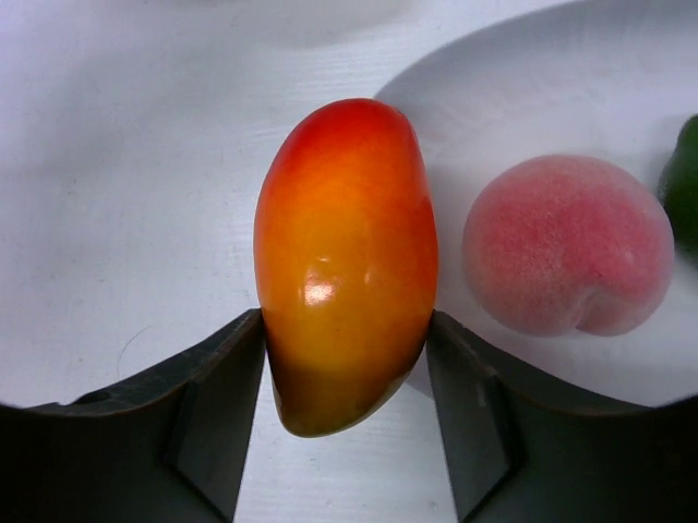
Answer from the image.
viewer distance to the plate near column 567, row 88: 0.193 m
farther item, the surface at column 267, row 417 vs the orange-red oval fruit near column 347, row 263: the surface at column 267, row 417
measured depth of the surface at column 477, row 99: 0.198 m
